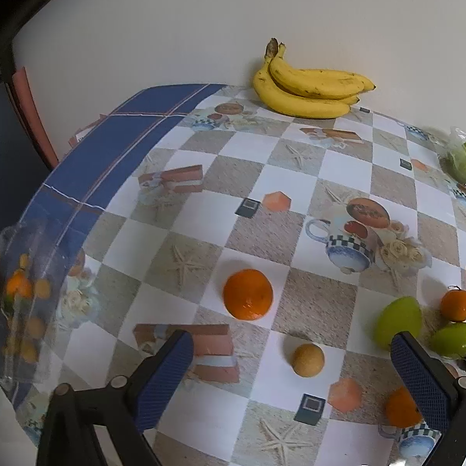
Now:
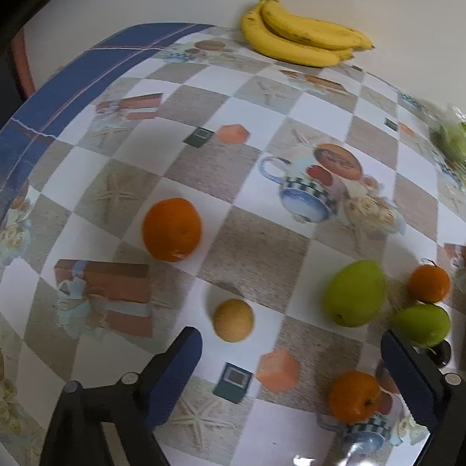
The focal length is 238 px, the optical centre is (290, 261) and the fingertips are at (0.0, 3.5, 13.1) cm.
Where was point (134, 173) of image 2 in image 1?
[196, 245]
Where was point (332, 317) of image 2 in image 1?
[382, 346]
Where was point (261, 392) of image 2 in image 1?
[333, 413]
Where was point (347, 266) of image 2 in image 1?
[389, 304]
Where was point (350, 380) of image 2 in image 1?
[402, 395]
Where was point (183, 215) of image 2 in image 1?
[259, 283]
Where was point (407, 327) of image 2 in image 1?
[441, 344]
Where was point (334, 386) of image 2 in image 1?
[389, 401]
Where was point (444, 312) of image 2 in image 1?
out of view
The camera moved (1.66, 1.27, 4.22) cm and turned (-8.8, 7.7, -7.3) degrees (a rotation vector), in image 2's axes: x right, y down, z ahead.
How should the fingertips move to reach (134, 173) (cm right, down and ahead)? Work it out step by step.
Same point in image 1: (196, 245)
Lens distortion: too large to triangulate
Depth by eye ≈ 15.8 cm
Right of the camera ≈ -13.1 cm
Down from the camera ≈ -7.4 cm
Offset = (right, down, depth) − fingertips = (-13.1, -7.4, 15.8) − (0.0, 3.5, 13.1) = (-13.1, -10.9, 2.7) cm
Would the fingertips close on that exact spot? no
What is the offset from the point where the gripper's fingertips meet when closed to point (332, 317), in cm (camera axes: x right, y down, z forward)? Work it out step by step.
Same point in image 1: (382, 346)
Lens distortion: too large to triangulate
Depth by eye ≈ 15.0 cm
Right of the camera = (x − centre x) × depth / focal length = (332 − 290) × 15.0 / 238 = 2.6 cm
Down from the camera = (y − centre y) × depth / focal length = (317 − 261) × 15.0 / 238 = 3.5 cm
Offset = (right, down, depth) − fingertips = (2.6, 3.5, 15.0) − (0.0, 3.5, 13.1) = (2.6, 0.0, 1.9) cm
Would the fingertips close on that exact spot? no
